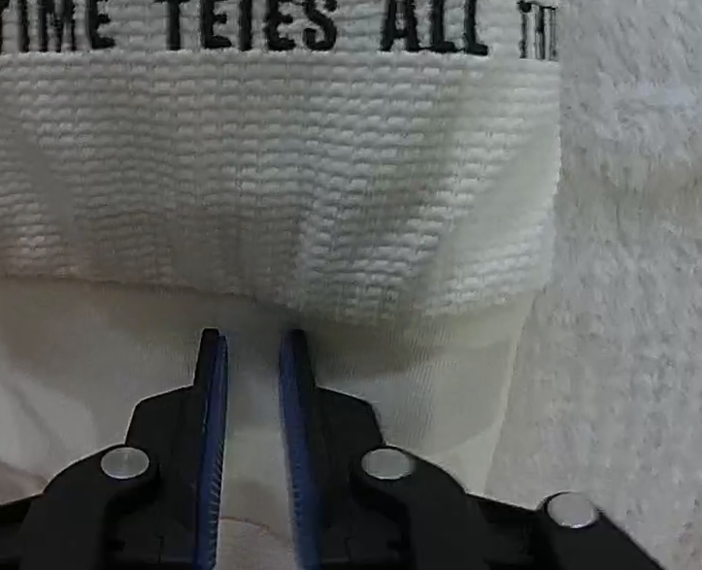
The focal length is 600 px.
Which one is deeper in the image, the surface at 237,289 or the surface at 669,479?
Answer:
the surface at 669,479
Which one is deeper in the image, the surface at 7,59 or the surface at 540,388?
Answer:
the surface at 540,388
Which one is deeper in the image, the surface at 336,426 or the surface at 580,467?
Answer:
the surface at 580,467
